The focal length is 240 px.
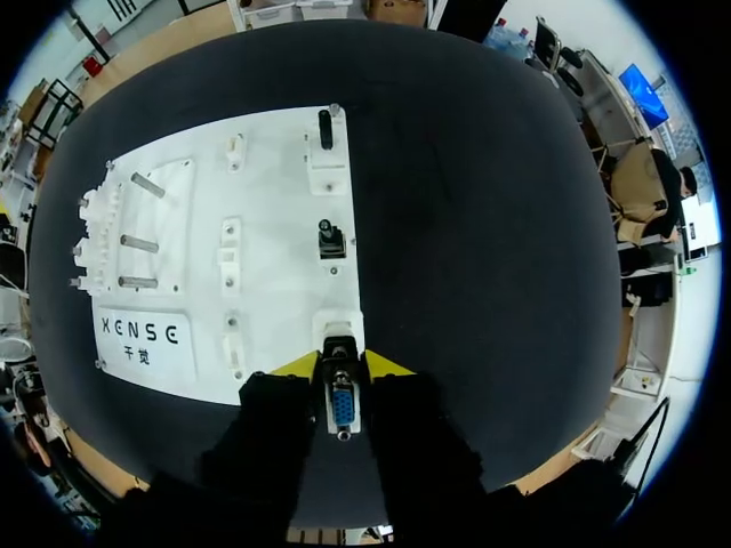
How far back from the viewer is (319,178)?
6.52 inches

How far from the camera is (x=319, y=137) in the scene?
0.159 meters

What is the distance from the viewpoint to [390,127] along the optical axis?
192mm

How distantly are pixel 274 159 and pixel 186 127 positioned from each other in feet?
0.426

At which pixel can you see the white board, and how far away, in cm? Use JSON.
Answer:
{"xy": [275, 228], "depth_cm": 17.0}

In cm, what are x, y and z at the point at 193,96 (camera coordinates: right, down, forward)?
(-18.8, -20.3, 18.5)

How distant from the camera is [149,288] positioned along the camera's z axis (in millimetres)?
154

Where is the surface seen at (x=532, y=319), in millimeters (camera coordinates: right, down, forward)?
(176, 51, 184)

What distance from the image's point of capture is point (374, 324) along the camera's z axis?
174 millimetres

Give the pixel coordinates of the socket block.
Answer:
(339, 329)

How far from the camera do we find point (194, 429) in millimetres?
151

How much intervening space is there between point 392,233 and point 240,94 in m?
0.218

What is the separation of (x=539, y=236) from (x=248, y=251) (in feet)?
0.891

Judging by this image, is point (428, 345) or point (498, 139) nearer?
point (428, 345)

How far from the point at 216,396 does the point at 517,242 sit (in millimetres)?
300

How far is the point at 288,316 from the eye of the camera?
0.164 m

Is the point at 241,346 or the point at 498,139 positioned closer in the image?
the point at 241,346

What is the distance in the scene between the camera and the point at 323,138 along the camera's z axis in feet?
0.476

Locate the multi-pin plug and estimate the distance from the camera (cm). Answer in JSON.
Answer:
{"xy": [340, 404], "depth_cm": 9.2}
